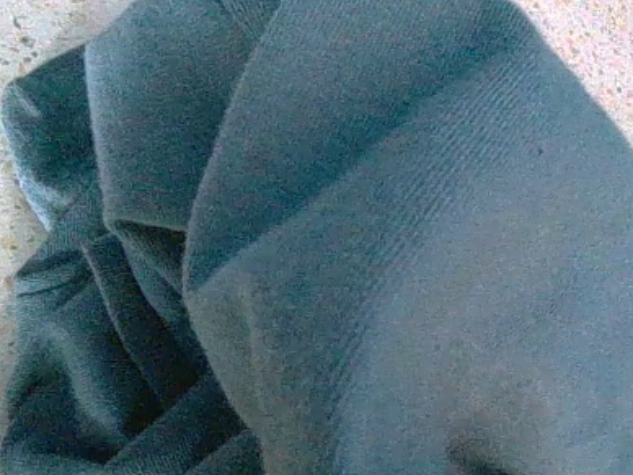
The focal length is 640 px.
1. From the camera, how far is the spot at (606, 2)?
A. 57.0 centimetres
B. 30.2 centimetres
B
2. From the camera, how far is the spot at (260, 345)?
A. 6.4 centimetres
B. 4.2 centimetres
A
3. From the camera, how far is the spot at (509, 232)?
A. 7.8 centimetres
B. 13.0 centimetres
A
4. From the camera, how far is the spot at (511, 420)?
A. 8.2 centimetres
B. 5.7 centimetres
A
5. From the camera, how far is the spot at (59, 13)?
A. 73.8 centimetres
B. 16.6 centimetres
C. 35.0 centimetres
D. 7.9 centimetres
B
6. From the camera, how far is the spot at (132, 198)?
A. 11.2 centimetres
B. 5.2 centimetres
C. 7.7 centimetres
A
